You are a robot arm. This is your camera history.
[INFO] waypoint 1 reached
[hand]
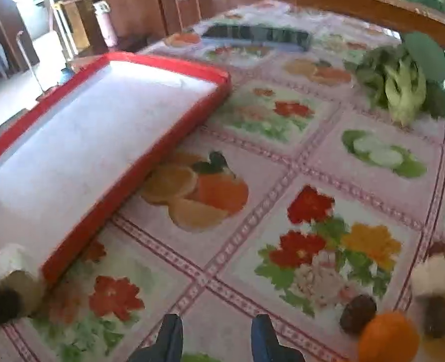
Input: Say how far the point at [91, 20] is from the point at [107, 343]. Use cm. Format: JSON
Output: {"answer_cm": 217.6}
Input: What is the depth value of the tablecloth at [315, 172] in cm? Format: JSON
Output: {"answer_cm": 24.3}
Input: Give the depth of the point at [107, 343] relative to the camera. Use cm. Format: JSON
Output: {"answer_cm": 16.1}
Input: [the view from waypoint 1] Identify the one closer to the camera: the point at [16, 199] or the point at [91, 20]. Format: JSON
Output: {"answer": "point at [16, 199]"}
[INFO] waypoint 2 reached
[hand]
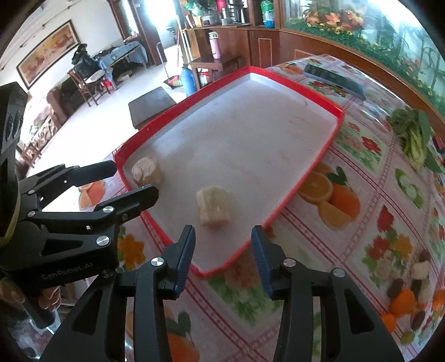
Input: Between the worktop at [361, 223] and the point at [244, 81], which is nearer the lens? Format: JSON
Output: {"answer": "worktop at [361, 223]"}
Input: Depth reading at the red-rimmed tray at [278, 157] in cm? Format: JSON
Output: {"answer_cm": 19.8}
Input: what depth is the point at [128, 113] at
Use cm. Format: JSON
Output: {"answer_cm": 177.6}
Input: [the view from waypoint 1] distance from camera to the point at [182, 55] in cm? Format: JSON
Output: {"answer_cm": 43.0}
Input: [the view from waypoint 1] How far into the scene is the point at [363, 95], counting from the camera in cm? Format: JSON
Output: {"answer_cm": 32.3}
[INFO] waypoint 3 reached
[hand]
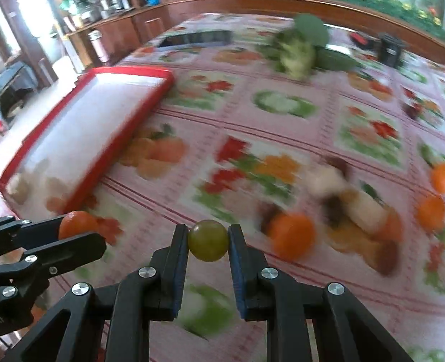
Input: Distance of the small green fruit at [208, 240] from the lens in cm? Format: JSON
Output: {"answer_cm": 11.0}
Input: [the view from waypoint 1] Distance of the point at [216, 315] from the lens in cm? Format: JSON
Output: {"answer_cm": 17.0}
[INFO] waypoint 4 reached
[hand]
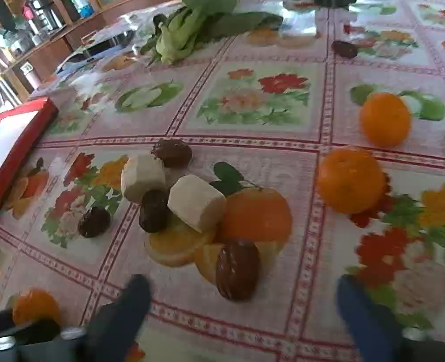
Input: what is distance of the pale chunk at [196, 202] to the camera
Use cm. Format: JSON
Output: {"answer_cm": 14.3}
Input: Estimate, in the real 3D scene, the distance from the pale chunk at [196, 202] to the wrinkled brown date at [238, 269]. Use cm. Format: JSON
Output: {"answer_cm": 4.2}
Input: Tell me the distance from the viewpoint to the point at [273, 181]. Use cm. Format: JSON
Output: {"answer_cm": 16.5}
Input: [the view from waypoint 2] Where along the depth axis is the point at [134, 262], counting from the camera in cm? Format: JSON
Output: {"answer_cm": 15.8}
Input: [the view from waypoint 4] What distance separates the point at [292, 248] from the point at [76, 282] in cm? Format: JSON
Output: {"answer_cm": 14.4}
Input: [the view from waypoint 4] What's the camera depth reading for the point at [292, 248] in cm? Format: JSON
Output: {"answer_cm": 13.7}
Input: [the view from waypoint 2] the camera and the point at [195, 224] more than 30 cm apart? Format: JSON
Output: {"answer": false}
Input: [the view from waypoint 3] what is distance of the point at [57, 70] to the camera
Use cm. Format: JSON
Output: {"answer_cm": 279.1}
